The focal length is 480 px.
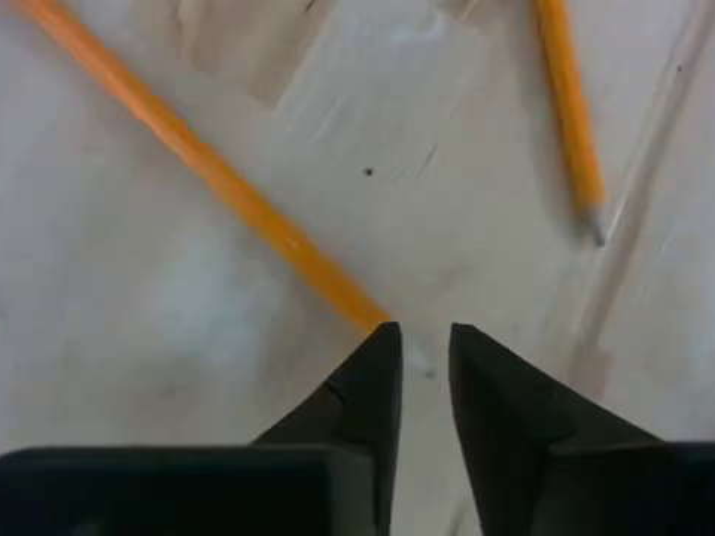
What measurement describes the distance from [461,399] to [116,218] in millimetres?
92

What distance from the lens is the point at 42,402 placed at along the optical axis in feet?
0.380

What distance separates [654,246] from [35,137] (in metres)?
0.167

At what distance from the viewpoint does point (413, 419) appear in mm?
124

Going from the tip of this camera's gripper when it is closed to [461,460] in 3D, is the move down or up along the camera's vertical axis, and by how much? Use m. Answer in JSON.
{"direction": "down", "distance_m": 0.031}

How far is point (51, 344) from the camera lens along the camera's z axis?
0.385 ft

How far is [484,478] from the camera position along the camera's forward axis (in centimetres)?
8.2

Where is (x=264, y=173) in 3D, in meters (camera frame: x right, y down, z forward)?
(-0.024, -0.024, 0.127)

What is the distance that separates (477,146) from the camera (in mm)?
133

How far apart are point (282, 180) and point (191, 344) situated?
4.7cm

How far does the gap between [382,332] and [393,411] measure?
0.81 inches

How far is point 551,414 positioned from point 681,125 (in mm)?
123

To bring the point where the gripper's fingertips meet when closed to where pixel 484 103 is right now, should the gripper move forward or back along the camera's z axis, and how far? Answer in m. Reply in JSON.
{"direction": "forward", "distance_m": 0.027}

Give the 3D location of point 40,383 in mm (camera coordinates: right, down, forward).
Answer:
(-73, 27, 116)

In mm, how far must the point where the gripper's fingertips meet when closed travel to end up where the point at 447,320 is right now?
20

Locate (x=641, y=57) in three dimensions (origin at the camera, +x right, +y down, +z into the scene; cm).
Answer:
(8.7, -6.5, 14.2)

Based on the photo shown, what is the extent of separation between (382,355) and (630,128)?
109 millimetres

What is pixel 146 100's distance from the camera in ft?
0.403

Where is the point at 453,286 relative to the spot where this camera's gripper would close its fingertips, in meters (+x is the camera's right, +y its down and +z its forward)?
(0.008, -0.013, 0.020)

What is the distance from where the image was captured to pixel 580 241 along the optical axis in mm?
133

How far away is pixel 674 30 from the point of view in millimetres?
144

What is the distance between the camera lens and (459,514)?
0.122 metres
